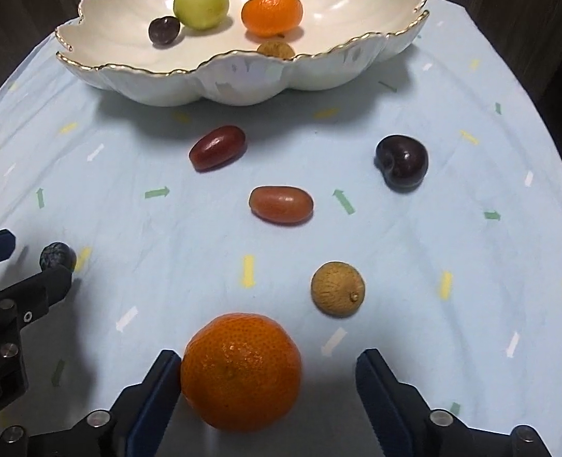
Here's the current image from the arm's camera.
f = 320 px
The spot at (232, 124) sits 19.3 centimeters from the camera.
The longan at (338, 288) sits 12.6 centimeters from the camera.
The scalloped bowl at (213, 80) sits 13.8 centimeters from the camera.
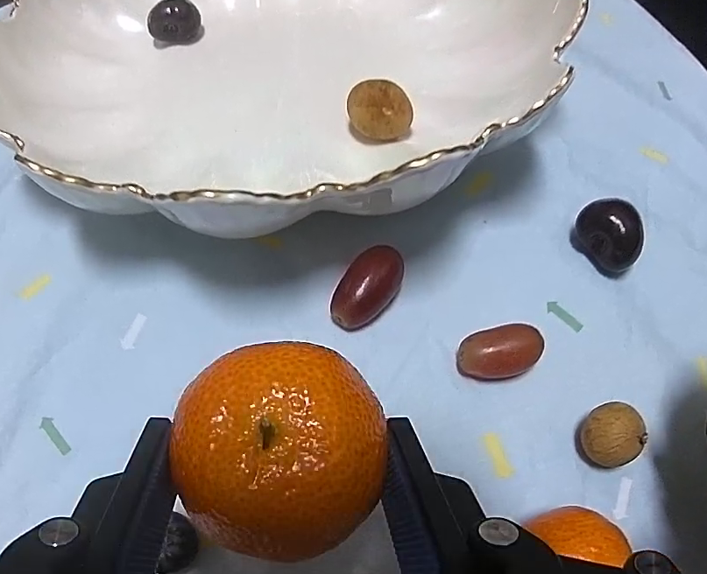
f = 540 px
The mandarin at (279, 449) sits 9.3 centimeters from the camera.
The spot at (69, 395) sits 17.6 centimeters from the camera.
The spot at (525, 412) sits 17.8 centimeters from the camera.
